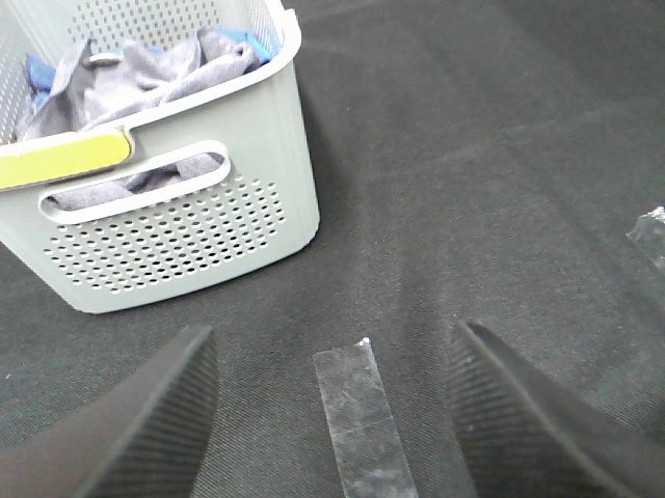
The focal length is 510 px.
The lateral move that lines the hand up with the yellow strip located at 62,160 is 15.1 cm left.
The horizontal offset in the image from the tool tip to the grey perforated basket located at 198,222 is 9.3 cm left.
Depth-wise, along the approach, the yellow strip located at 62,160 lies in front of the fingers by 19.1 cm.
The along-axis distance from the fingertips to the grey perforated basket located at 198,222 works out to 25.2 cm.
